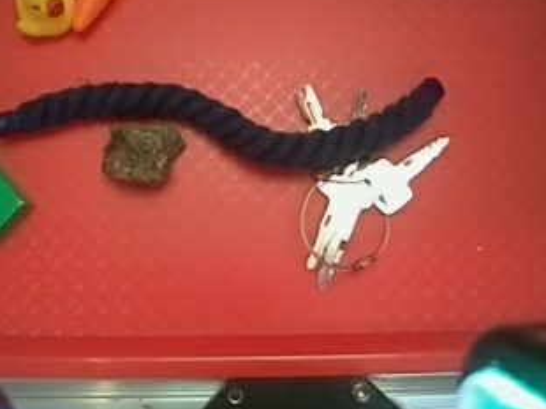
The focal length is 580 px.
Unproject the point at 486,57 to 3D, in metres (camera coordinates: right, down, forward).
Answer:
(0.116, -0.080, 0.317)

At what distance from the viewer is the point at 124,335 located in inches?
11.52

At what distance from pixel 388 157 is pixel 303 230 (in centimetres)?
5.8

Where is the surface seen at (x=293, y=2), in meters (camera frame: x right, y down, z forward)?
(0.011, -0.109, 0.313)

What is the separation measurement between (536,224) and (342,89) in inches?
4.95

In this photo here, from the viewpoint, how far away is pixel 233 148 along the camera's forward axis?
0.982 feet

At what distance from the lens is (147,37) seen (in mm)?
307

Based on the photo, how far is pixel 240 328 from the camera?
29.6 cm

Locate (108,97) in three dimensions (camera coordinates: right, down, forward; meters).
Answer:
(-0.084, -0.055, 0.295)

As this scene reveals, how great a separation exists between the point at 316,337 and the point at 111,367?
0.336ft

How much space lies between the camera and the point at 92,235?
29.6cm

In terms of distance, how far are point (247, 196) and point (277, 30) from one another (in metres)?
0.091

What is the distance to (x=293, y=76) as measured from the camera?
0.310m

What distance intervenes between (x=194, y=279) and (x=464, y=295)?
140 mm

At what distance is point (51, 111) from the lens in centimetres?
29.3

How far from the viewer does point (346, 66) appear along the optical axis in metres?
0.312

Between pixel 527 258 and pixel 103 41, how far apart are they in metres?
0.253

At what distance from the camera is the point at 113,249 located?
0.971 feet
